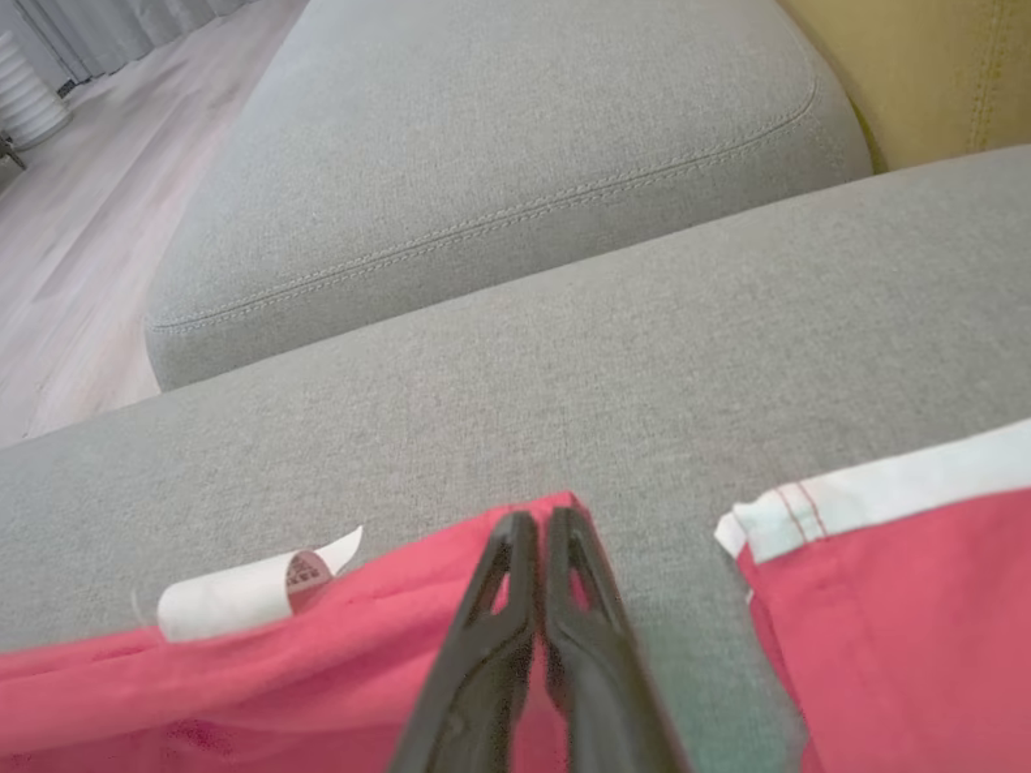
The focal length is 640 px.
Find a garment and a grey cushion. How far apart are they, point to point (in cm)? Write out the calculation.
Garment: at (117, 764), depth ≈ 16.6 cm
Grey cushion: at (511, 116), depth ≈ 43.6 cm
Gap across the image ≈ 33.6 cm
Depth gap = 43.6 - 16.6 = 27.0 cm
Total distance = sqrt(gap across the image^2 + depth gap^2) = sqrt(33.6^2 + 27.0^2) = 43.1 cm
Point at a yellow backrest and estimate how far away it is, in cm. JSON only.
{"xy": [992, 51], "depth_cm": 32.0}
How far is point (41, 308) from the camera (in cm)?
148.5
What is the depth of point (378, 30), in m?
0.617
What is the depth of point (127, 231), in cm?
160.6
